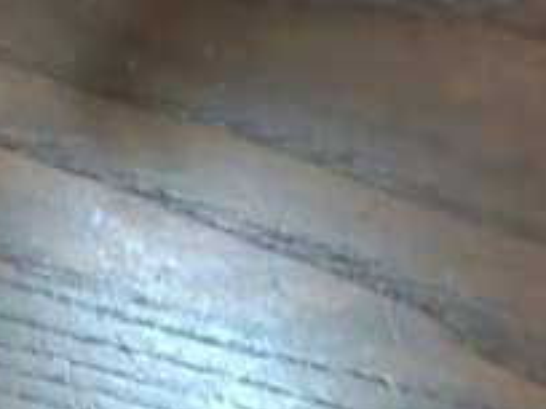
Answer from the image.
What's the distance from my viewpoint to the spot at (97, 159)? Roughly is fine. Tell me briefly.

Roughly 134 mm.

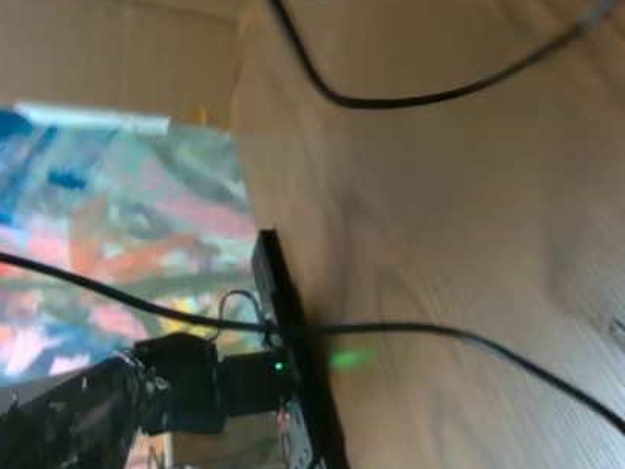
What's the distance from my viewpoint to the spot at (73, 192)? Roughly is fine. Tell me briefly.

Roughly 992 mm.

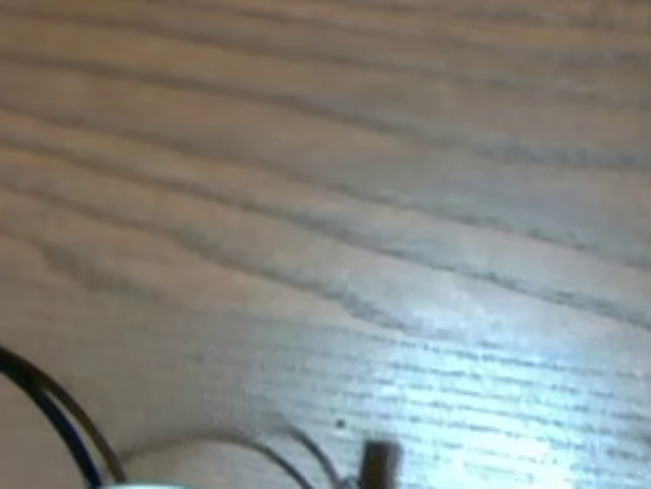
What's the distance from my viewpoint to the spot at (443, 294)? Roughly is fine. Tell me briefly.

Roughly 222 mm.

